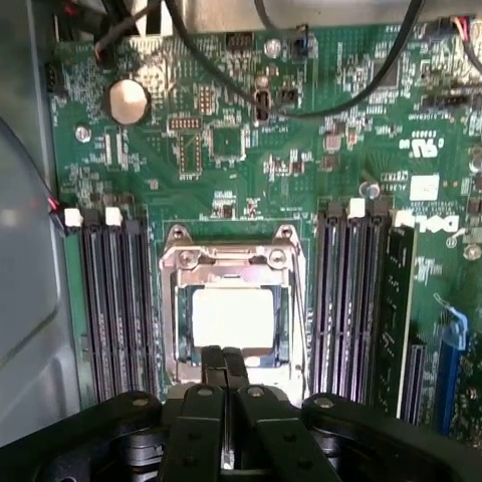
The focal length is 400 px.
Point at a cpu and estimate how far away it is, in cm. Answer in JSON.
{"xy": [234, 316], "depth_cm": 20.7}
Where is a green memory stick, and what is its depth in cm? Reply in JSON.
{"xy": [395, 300], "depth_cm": 18.5}
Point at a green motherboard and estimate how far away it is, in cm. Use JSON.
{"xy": [202, 152], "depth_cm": 19.8}
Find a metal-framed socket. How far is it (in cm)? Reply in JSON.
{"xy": [179, 262], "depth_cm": 20.5}
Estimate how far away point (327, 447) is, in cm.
9.7
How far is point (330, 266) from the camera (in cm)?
20.3
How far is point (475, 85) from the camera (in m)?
0.180
